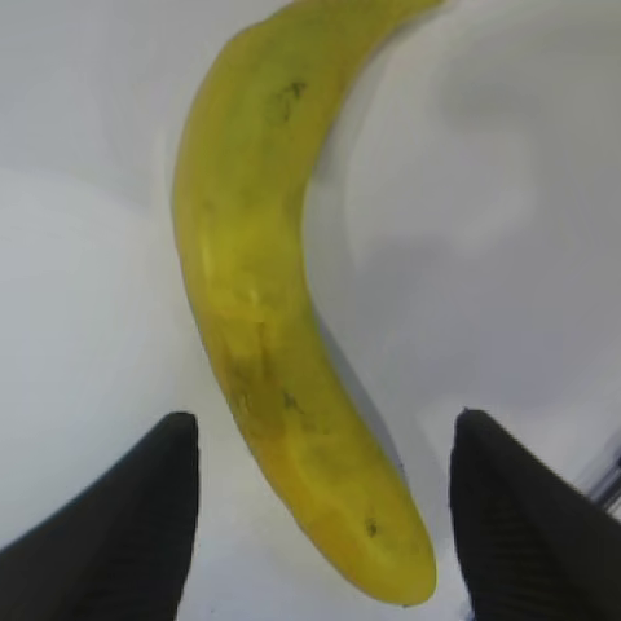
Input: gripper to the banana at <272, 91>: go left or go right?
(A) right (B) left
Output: B
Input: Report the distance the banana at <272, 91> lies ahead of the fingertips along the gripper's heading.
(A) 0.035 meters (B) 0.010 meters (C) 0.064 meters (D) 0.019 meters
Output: C
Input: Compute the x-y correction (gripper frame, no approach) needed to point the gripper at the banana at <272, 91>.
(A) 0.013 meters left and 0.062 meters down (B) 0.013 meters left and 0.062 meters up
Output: B
